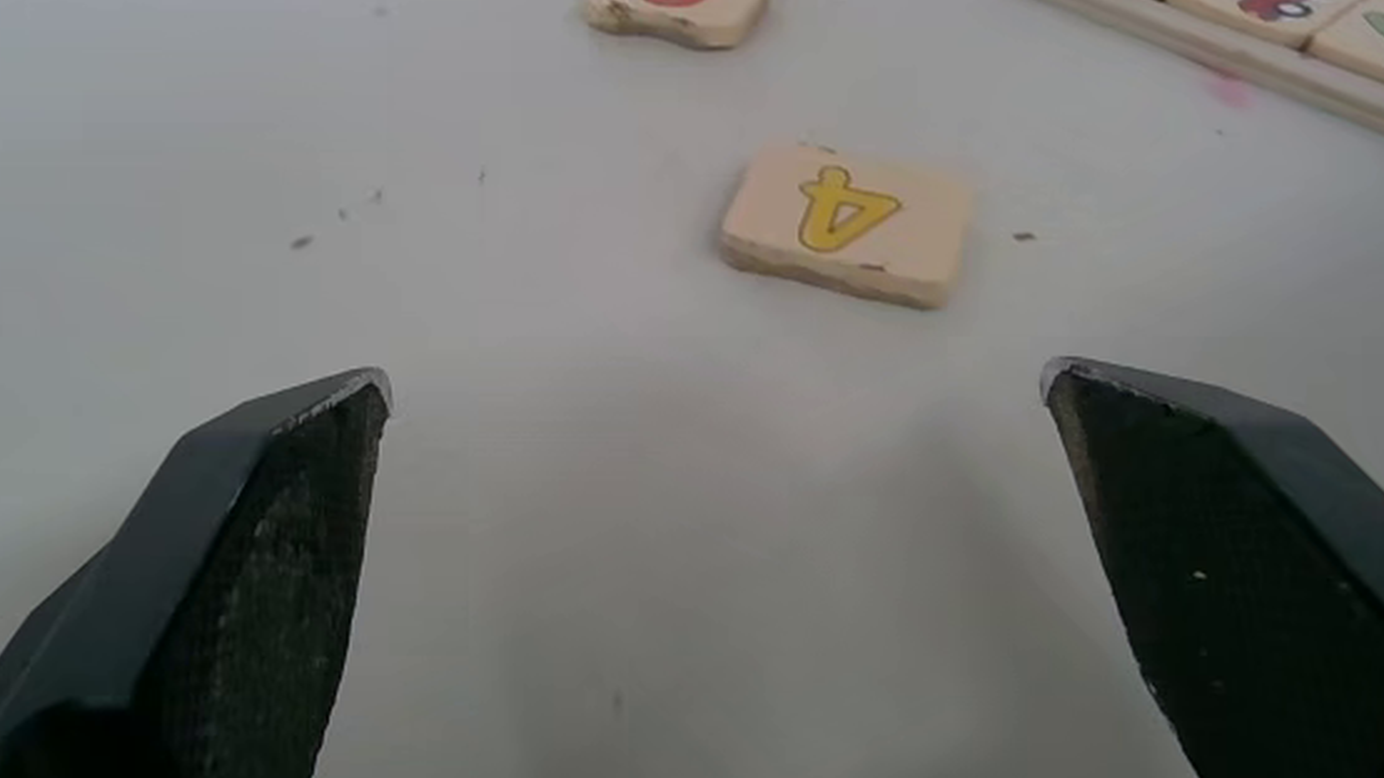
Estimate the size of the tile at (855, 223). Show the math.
Actual size ~ 3.5 cm
Edge pixels: (733, 198), (960, 246)
Size in the image = sqrt((960 - 733)**2 + (246 - 198)**2) = 232 px
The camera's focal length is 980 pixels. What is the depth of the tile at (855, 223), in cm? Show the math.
Depth = focal length * actual size / size in the image = 980 * 3.5 / 232 = 14.8 cm
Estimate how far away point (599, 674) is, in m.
0.10
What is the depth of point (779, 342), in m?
0.14
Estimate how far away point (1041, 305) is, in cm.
14.3
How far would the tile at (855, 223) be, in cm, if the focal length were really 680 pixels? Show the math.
Depth = focal length * actual size / size in the image = 680 * 3.5 / 232 = 10.3 cm
